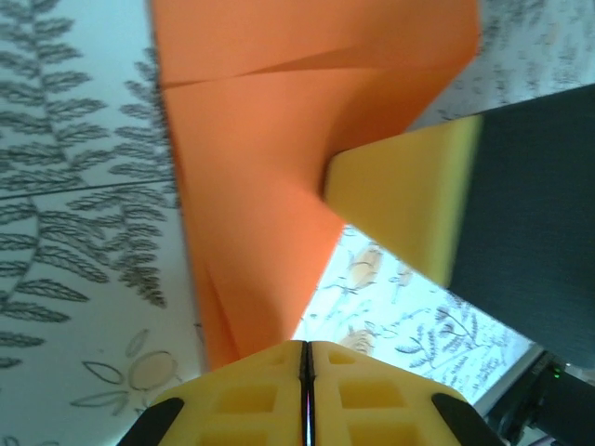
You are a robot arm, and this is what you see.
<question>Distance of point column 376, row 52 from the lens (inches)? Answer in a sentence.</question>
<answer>The camera is separated from point column 376, row 52 by 3.9 in.</answer>
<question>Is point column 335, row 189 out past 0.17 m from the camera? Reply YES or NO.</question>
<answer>NO</answer>
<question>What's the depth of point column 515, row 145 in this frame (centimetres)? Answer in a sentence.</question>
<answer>Point column 515, row 145 sits 6.6 cm from the camera.</answer>
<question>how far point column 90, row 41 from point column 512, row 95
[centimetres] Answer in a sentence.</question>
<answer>Point column 90, row 41 and point column 512, row 95 are 16.7 cm apart.</answer>
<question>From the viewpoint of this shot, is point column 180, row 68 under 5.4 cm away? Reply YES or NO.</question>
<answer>NO</answer>
